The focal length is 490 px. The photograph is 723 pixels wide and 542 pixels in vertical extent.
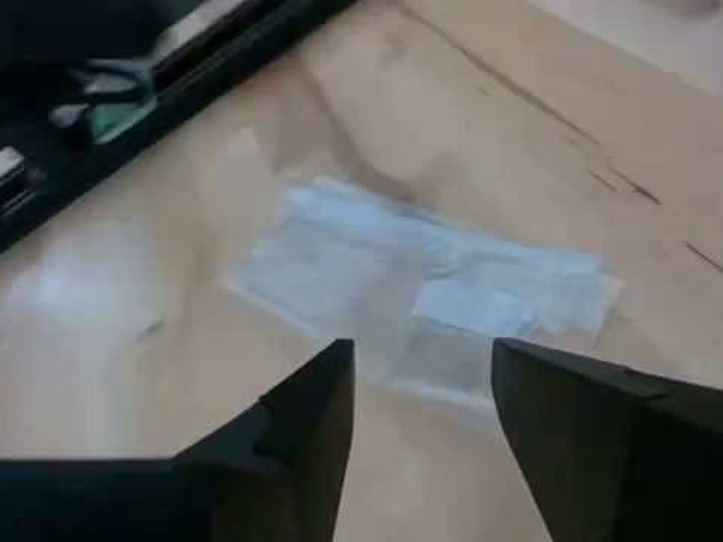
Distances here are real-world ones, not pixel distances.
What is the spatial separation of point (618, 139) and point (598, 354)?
3.75 inches

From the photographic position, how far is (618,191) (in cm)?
18.3

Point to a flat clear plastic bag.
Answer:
[417,294]

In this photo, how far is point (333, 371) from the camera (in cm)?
9.0

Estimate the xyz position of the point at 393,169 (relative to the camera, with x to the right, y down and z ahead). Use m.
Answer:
(0.016, -0.050, 0.242)

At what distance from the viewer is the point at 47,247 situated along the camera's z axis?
347 mm

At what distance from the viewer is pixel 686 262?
0.159m

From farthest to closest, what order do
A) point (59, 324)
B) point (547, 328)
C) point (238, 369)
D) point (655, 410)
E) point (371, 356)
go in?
1. point (59, 324)
2. point (238, 369)
3. point (371, 356)
4. point (547, 328)
5. point (655, 410)

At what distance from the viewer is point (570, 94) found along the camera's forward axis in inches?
8.68

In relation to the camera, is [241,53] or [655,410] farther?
[241,53]

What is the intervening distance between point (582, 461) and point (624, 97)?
188 mm

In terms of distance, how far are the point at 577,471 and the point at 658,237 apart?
12.6 centimetres

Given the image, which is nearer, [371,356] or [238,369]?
[371,356]

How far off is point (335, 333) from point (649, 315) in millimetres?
116

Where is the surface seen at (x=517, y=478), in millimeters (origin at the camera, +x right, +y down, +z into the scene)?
(47, 63, 146)

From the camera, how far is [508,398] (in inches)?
3.78

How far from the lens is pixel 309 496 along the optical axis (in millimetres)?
66

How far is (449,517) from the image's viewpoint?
148 millimetres
